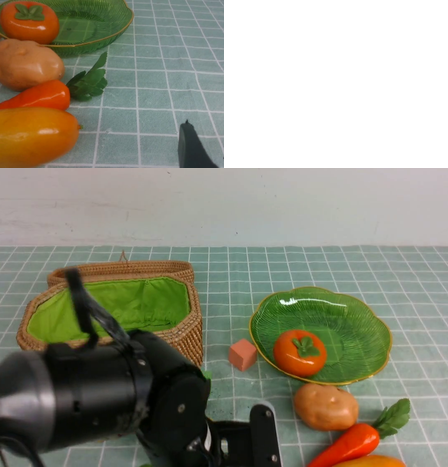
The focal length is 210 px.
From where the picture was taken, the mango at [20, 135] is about 19.5 cm away.
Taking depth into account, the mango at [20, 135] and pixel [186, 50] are 30.3 cm apart.
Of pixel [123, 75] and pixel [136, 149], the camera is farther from pixel [123, 75].
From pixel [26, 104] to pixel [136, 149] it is 13.5 cm.
